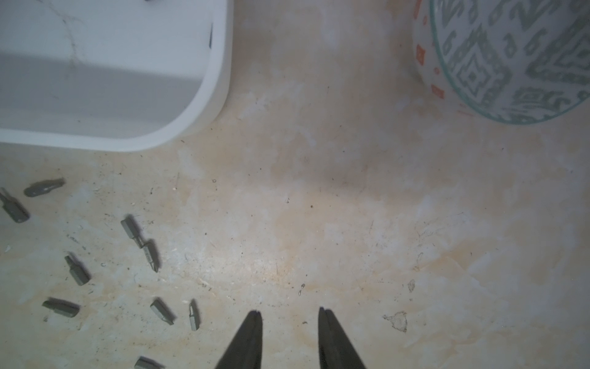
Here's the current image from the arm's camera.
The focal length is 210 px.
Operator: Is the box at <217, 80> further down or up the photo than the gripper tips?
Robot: up
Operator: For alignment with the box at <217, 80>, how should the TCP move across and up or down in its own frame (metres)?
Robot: left 0.03 metres; up 0.09 metres
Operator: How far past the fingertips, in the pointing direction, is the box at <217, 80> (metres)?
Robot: 0.04 metres
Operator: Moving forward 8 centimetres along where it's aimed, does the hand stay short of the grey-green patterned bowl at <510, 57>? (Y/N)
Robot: Y
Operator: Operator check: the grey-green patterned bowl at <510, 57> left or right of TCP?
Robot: right
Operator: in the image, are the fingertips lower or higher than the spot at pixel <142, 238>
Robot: lower
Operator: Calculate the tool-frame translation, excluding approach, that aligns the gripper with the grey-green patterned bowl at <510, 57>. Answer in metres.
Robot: right 0.15 metres; up 0.10 metres
